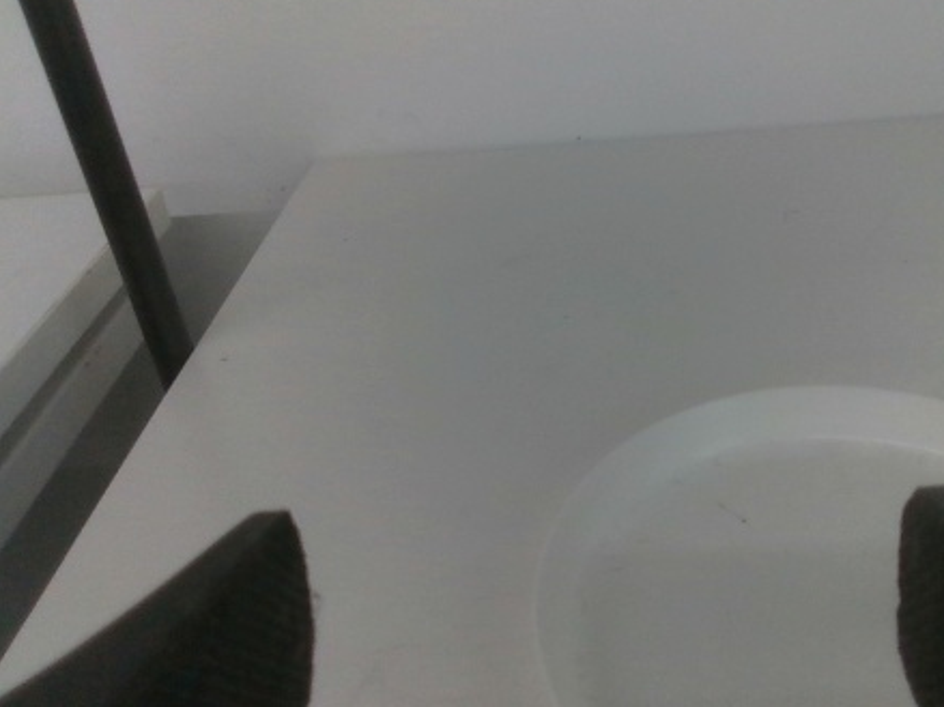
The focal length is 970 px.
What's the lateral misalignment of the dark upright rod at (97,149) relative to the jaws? 19.6 cm left
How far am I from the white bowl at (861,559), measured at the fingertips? approximately 20.8 cm
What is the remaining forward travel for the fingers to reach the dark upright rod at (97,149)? approximately 28.9 cm
